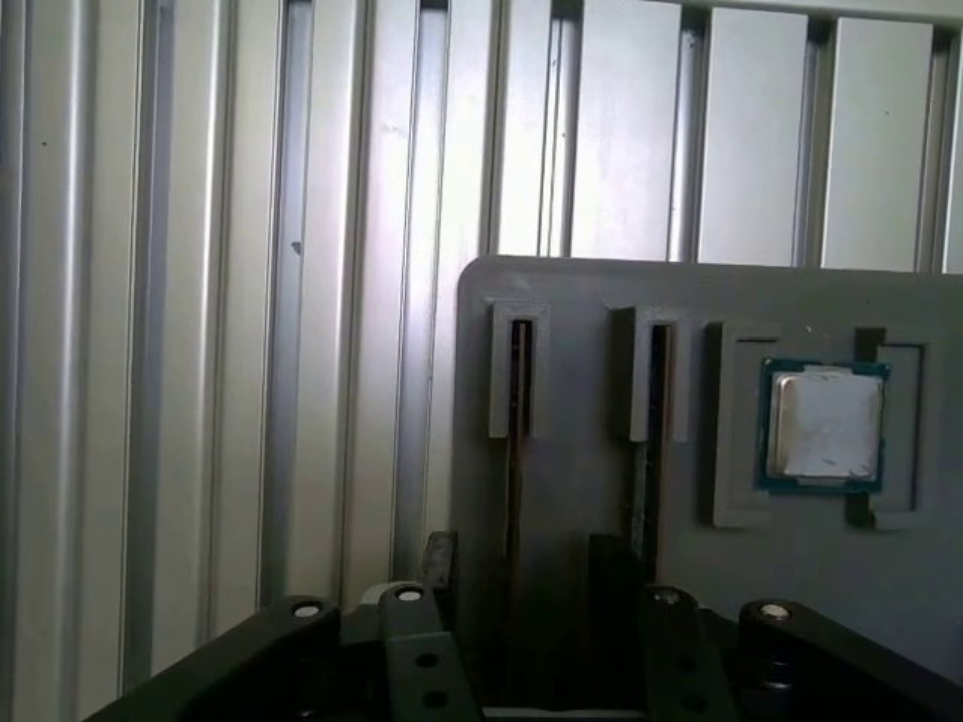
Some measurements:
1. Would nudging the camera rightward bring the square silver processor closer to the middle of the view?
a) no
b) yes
b
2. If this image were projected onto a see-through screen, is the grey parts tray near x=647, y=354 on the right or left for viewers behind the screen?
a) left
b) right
a
